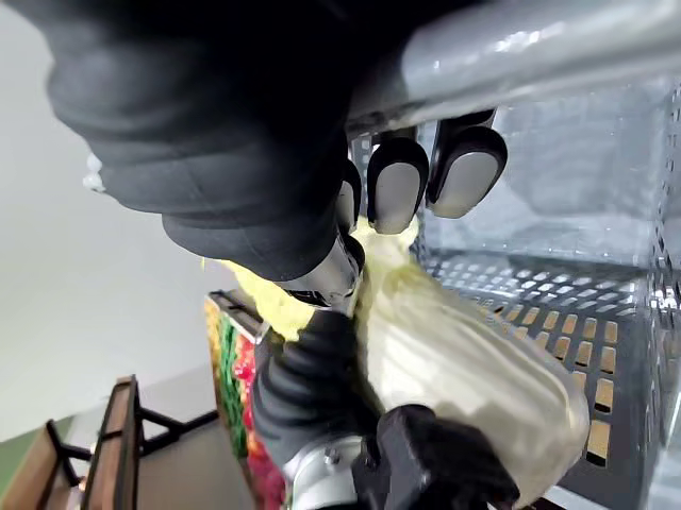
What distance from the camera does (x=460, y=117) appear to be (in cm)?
9.3

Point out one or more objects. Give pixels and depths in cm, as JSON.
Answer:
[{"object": "handle", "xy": [553, 43], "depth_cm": 4.6}]

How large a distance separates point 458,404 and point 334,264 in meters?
0.108

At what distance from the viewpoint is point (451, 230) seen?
0.413 metres

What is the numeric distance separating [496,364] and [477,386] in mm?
15

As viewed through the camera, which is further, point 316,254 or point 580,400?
point 580,400

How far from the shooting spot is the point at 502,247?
1.240ft

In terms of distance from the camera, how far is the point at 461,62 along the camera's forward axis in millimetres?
53

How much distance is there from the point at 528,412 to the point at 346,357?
9.5 centimetres

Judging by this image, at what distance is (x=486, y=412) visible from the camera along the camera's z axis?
15.4 cm

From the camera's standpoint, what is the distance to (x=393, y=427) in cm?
14.2

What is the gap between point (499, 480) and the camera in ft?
0.432

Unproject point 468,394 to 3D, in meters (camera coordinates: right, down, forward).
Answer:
(0.068, 0.064, 0.158)

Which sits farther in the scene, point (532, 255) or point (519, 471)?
point (532, 255)

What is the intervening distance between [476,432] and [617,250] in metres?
0.276

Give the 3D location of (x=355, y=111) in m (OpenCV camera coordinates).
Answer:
(0.005, -0.033, 0.069)

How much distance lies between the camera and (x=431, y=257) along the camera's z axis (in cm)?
43.5

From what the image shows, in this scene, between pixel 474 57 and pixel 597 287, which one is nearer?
pixel 474 57
